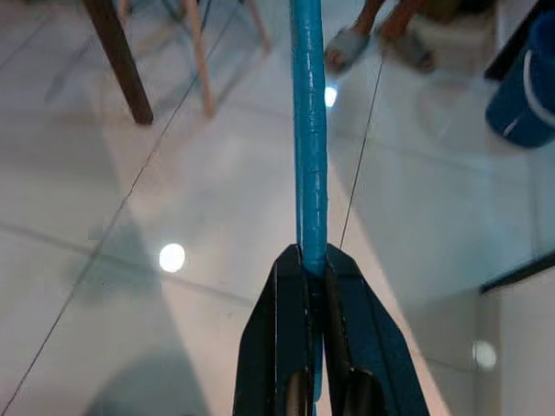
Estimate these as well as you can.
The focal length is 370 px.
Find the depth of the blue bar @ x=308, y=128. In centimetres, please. Roughly 9.1 centimetres.
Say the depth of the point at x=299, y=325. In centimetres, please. About 7.1 centimetres.
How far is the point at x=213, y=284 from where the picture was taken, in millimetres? It's about 833 millimetres away.
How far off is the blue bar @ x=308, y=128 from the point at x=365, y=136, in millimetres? Best guess: 1015 millimetres.
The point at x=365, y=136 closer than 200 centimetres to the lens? Yes
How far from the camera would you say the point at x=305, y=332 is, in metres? Depth: 0.070 metres.
